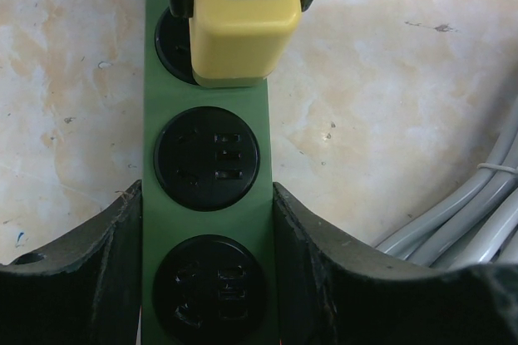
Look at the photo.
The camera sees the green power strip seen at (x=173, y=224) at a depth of twelve centimetres.
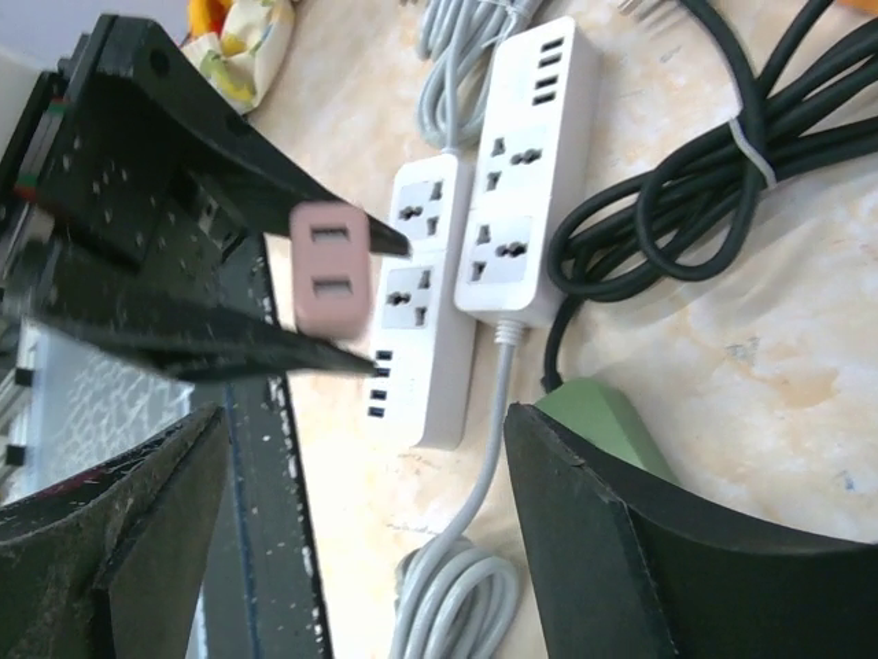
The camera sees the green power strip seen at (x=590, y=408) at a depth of twenty-four centimetres.
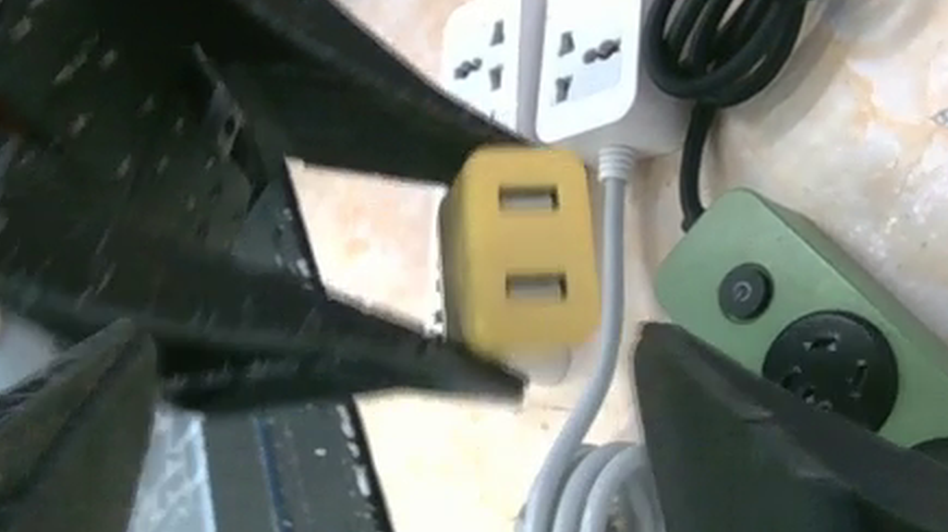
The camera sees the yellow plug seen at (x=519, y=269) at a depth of eighteen centimetres.
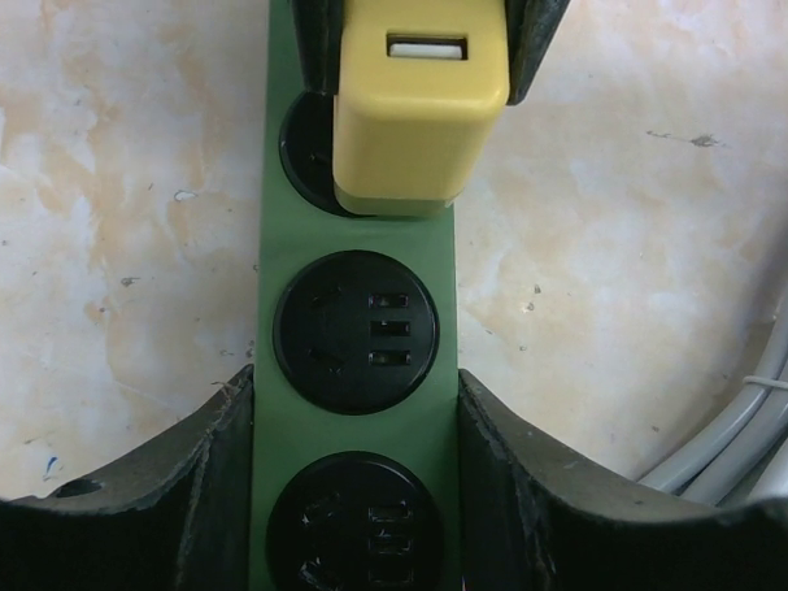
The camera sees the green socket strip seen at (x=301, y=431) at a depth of twelve centimetres.
